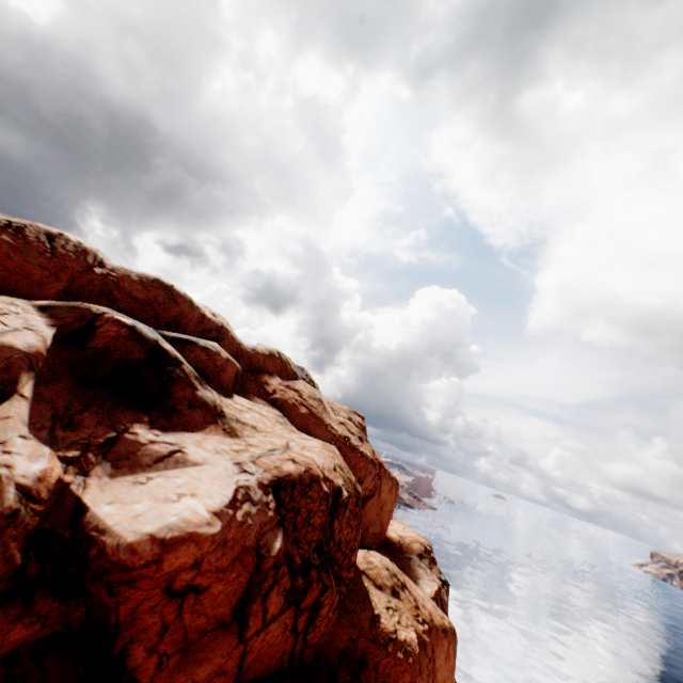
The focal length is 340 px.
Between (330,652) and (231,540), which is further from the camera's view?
(330,652)

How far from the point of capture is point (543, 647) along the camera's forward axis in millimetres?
60188

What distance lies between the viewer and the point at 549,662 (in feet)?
182

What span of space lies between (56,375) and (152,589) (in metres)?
10.7

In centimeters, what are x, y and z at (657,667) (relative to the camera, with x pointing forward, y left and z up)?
(6688, -6196, -6384)

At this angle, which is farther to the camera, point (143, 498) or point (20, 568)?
point (143, 498)

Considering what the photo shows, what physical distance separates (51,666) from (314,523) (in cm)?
993

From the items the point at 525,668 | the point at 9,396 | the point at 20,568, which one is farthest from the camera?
the point at 525,668

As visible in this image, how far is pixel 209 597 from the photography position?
12.4 metres

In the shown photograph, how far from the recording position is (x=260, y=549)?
14.3 m

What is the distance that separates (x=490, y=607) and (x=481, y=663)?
79.2 feet

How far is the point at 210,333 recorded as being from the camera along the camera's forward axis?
91.9 feet

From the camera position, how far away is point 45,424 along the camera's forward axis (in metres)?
13.4

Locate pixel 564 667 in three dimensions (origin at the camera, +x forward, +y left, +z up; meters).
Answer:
(55.47, -36.14, -52.96)

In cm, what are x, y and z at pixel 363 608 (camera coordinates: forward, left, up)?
(1997, -128, -1563)

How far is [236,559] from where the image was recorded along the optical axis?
1346 cm

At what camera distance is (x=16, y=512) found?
1049cm

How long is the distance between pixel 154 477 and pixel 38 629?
529 centimetres

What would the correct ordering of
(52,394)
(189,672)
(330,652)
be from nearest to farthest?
1. (189,672)
2. (52,394)
3. (330,652)

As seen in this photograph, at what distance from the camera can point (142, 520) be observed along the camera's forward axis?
11.7m

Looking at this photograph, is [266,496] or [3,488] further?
[266,496]

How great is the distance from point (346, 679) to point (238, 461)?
11911 millimetres

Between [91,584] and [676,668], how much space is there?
4410 inches
